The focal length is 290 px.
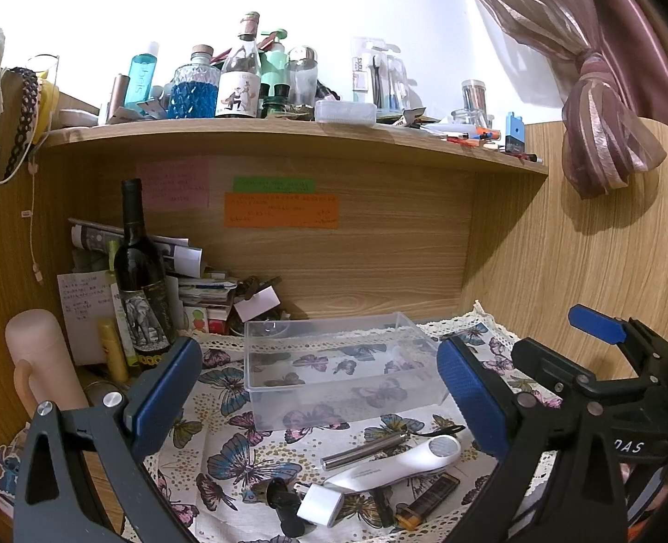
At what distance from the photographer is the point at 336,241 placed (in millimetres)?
535

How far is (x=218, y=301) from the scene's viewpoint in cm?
40.3

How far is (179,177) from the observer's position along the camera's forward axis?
425 millimetres

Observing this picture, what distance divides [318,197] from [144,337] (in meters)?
0.368

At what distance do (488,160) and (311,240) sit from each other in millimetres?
335

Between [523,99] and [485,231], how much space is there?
0.312 metres

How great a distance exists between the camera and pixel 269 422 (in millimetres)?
288

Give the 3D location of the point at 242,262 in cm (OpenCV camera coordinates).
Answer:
(-16.7, -1.6, 50.0)

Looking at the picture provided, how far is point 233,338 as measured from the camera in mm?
414

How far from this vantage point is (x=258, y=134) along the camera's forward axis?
0.865 ft

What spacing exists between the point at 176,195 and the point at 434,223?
0.514 meters

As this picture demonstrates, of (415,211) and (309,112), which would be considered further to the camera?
(415,211)

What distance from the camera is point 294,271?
531 millimetres

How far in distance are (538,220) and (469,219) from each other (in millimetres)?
200

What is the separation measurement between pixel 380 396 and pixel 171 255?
33.1 cm

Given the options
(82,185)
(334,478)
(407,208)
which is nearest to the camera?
(334,478)

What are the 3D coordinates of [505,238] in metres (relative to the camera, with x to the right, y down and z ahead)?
(0.343, -0.061, 0.488)

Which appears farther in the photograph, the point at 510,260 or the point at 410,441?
the point at 510,260

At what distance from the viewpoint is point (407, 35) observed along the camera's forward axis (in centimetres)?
46.0

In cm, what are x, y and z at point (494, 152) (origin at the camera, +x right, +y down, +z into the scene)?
(22.9, -16.2, 32.8)

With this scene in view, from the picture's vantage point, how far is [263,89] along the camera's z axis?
1.072ft

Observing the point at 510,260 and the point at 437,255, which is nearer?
the point at 510,260

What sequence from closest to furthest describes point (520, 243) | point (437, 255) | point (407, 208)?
point (520, 243)
point (407, 208)
point (437, 255)
